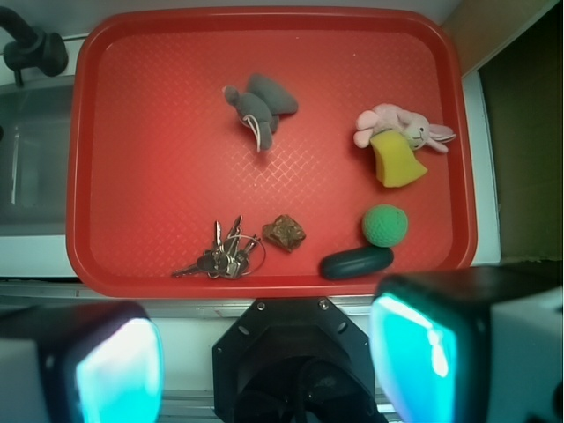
For this image, determine the depth of pixel (x=337, y=130). Use mm. 314 millimetres.
What's the depth of the red plastic tray at (x=133, y=132) in this frame? Use mm. 312 millimetres.
Locate the small round mint-green knit-textured ball with one point. (x=385, y=224)
